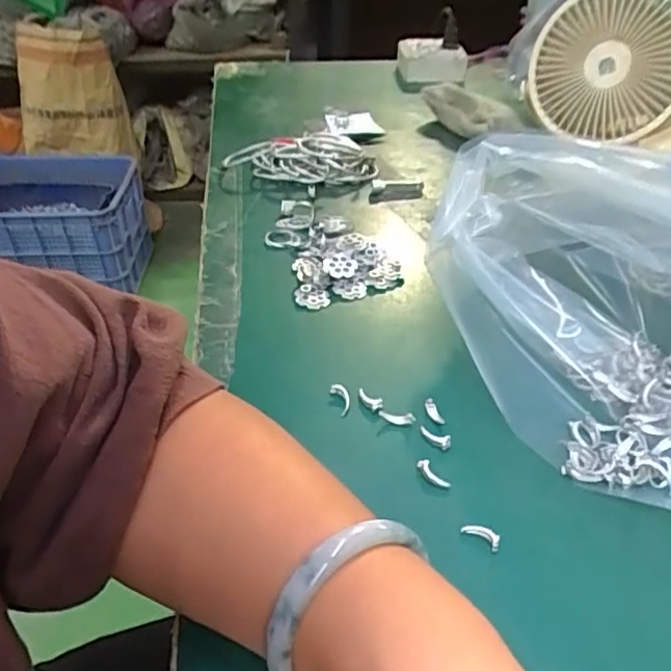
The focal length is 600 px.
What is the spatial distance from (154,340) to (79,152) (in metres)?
1.500

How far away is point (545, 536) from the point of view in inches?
11.86

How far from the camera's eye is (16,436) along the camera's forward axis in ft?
0.677

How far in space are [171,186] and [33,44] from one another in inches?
23.13

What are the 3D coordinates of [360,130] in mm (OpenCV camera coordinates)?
(28, -229, 674)

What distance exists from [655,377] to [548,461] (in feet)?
0.302

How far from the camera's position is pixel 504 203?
1.325 ft

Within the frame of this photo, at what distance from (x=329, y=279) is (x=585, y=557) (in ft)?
0.836

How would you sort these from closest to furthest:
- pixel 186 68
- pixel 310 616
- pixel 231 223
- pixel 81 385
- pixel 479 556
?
pixel 310 616, pixel 81 385, pixel 479 556, pixel 231 223, pixel 186 68

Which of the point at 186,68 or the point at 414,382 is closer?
the point at 414,382

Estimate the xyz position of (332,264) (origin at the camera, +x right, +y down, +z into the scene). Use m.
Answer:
(-0.002, -0.055, 0.462)

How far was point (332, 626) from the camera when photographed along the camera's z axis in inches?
7.22

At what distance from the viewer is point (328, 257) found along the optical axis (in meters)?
0.469

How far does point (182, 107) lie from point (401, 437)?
164.5cm

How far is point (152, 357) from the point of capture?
0.805 feet

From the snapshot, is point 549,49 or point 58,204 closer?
point 549,49

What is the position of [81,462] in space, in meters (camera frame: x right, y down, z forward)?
(-0.099, 0.050, 0.235)

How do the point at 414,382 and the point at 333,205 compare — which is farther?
the point at 333,205

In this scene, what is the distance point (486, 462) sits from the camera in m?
0.336

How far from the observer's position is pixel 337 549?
20.0 centimetres

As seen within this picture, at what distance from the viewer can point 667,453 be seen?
33.6 cm

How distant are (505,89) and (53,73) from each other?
1068mm

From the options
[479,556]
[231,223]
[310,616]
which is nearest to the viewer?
[310,616]
